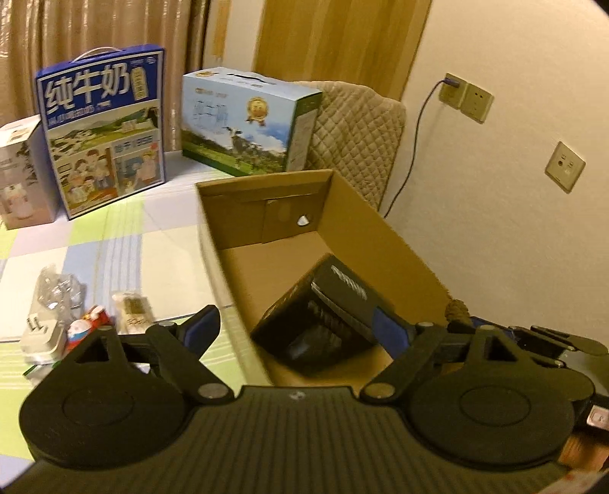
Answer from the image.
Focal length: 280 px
Looking at this photo, what's the depth of the spot at pixel [445, 125] in metres? Answer in a sentence.

As far as I can tell, the spot at pixel [445, 125] is 0.704 m from the camera.

From where this photo was taken, how far away is the spot at pixel [430, 448] in metres? Answer in a sentence.

The spot at pixel [430, 448] has a depth from the camera of 0.040 m.

Could you figure out which of the spot at pixel [290, 104] and the spot at pixel [341, 116] is farther away? Answer in a sentence.

Between the spot at pixel [290, 104] and the spot at pixel [341, 116], the more distant from the lens is the spot at pixel [341, 116].

How far is the spot at pixel [175, 447] from me, looking through this camera in metres? Answer in a sentence.

Seen from the camera, the spot at pixel [175, 447] lies at a depth of 0.040 m.

How distant is the spot at pixel [430, 448] from the spot at pixel [282, 79] in metres? Answer in a sentence.

Measured point to point, the spot at pixel [282, 79] and the spot at pixel [430, 448] are 0.744 m apart.

Distance of the spot at pixel [282, 79] from the lens in metres? Answer in a sentence.

The scene depth at the spot at pixel [282, 79] is 0.632 m.

